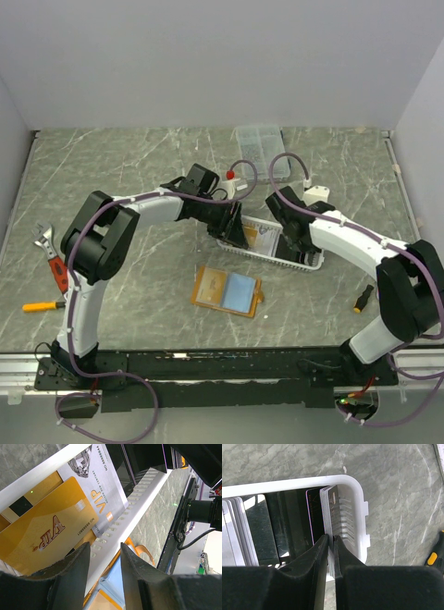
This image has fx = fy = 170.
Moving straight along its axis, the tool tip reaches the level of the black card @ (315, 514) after 33 mm.
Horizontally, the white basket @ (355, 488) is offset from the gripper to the right.
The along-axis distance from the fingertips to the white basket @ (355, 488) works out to 45 mm.
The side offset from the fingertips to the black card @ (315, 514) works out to 17 mm left.
